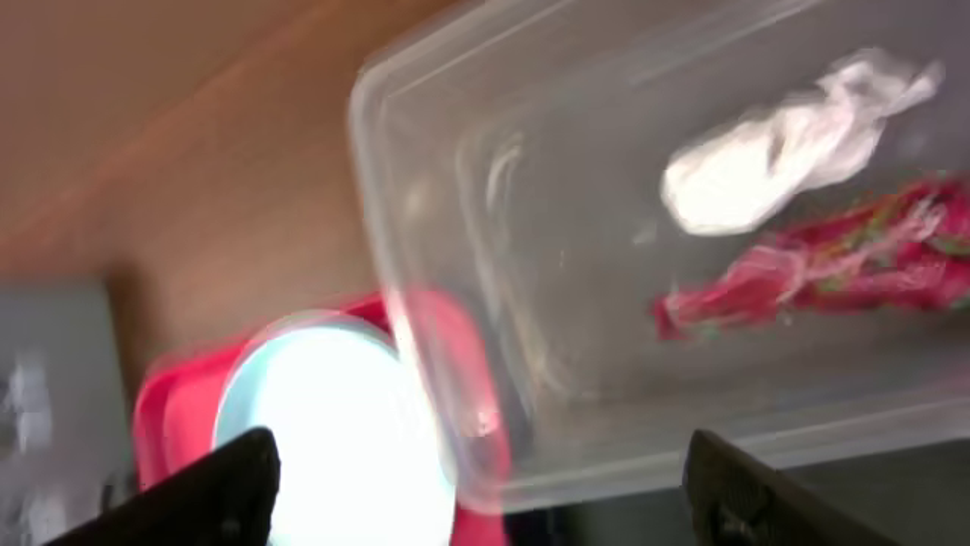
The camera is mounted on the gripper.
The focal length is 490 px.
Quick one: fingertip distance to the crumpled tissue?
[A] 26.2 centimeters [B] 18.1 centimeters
[B] 18.1 centimeters
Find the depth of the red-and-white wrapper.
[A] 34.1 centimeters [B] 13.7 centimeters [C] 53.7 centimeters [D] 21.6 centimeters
[D] 21.6 centimeters
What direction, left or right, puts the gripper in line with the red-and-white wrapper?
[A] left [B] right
[B] right
